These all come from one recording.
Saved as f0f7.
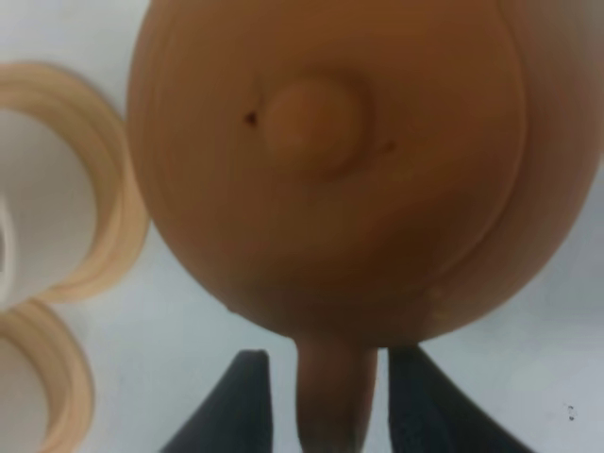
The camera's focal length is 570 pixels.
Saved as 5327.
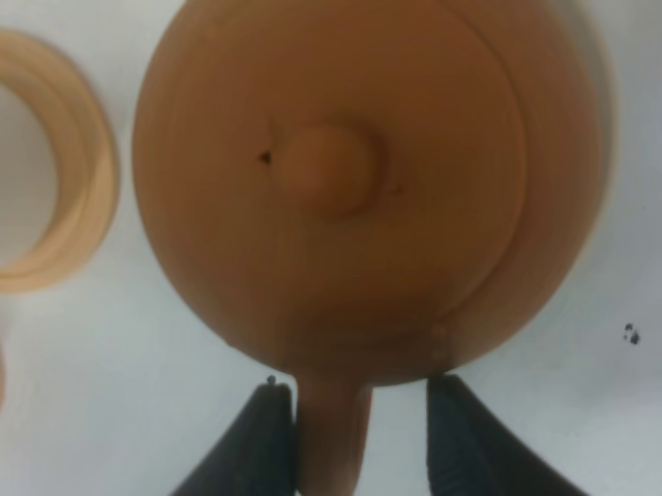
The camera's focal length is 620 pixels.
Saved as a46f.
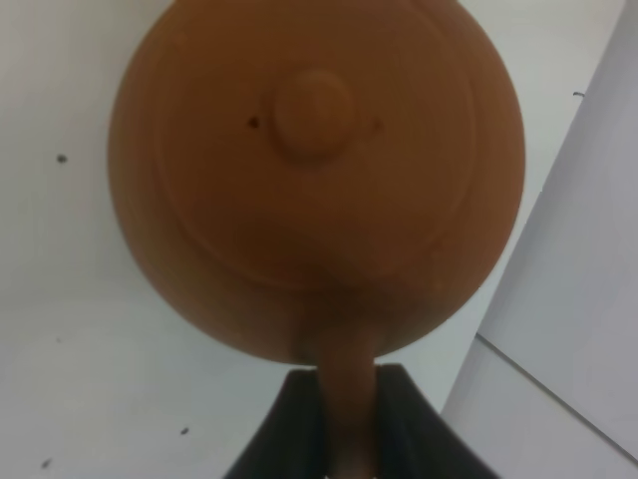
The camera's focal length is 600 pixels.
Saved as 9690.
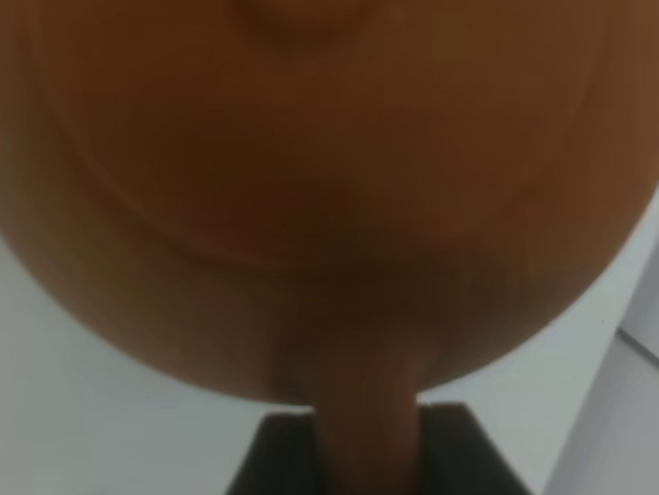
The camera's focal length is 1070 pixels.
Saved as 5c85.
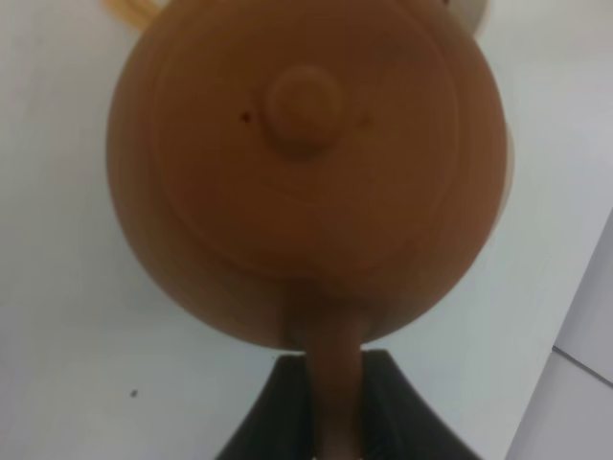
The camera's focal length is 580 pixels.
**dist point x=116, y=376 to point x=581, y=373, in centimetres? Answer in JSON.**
{"result_cm": 37.2}

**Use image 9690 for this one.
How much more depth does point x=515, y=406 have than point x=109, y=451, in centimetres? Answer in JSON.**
{"result_cm": 12.0}

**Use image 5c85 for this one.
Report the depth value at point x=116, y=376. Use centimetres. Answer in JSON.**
{"result_cm": 24.0}

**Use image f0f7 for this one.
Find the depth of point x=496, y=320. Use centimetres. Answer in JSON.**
{"result_cm": 15.0}

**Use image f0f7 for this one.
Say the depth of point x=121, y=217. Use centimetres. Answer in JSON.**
{"result_cm": 16.3}

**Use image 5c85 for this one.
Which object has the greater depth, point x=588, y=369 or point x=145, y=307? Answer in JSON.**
{"result": "point x=588, y=369"}

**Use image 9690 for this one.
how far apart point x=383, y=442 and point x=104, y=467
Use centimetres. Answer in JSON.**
{"result_cm": 20.7}

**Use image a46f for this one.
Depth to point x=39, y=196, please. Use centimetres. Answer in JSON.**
{"result_cm": 20.2}

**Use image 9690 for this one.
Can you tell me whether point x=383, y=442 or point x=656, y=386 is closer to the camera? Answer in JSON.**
{"result": "point x=383, y=442"}

